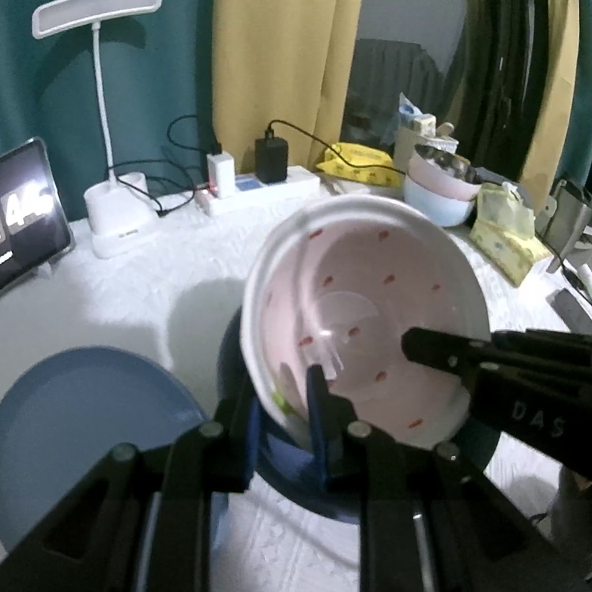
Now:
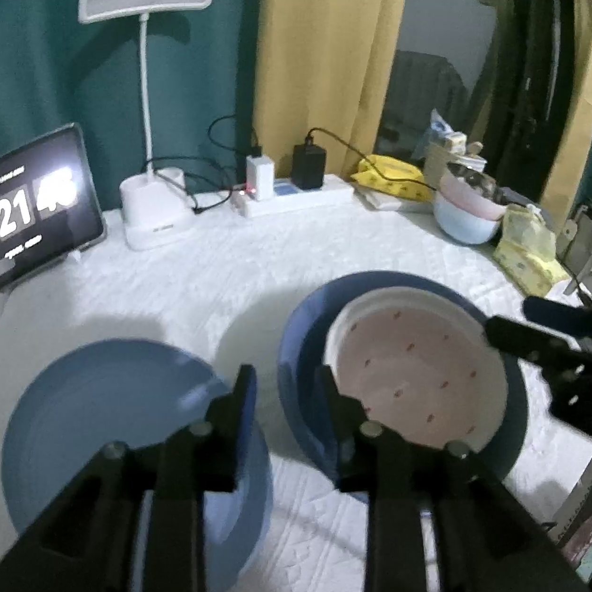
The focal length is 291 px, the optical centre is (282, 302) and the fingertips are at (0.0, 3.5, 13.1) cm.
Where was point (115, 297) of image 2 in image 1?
[83, 306]
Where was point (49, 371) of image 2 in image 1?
[21, 383]
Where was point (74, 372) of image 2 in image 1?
[44, 383]
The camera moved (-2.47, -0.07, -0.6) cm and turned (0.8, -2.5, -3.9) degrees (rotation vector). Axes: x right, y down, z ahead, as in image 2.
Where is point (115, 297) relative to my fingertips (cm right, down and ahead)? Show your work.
Match in image 1: (83, 306)
Lens distortion: too large to triangulate
Depth: about 27.8 cm
Right of the camera: about -18.1 cm
Down from the camera: about -0.5 cm
From the fingertips = (right, down, depth) - fingertips = (-18.1, -0.5, 27.8) - (0.0, 3.5, 13.1) = (-18.1, -4.0, 14.7) cm
If I closed now, would that point be between the fingertips? no
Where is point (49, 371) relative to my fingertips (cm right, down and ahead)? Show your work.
Match in image 1: (21, 383)
Lens distortion: too large to triangulate
Depth: about 16.5 cm
Right of the camera: about -17.9 cm
Down from the camera: about 5.3 cm
From the fingertips = (right, down, depth) - fingertips = (-17.9, 5.3, 16.5) - (0.0, 3.5, 13.1) = (-17.9, 1.8, 3.4) cm
If I closed now, would that point be between the fingertips? no
